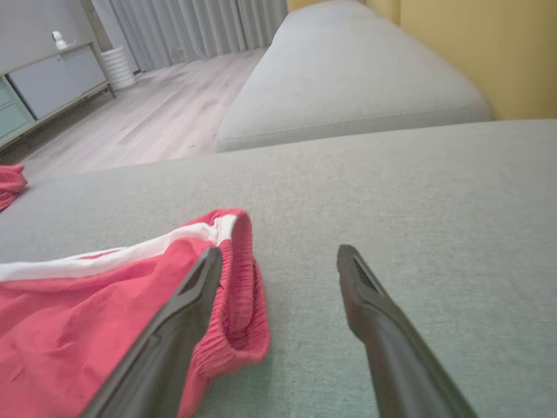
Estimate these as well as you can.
Q: How much farther from the viewer is pixel (148, 116) than pixel (30, 170)?
A: Approx. 0.37 m.
Q: Could you check if pixel (156, 393) is closer to the camera than 0.03 m?
A: No.
Q: Which of pixel (89, 68) and pixel (411, 274) is the camera farther from?
A: Pixel (89, 68).
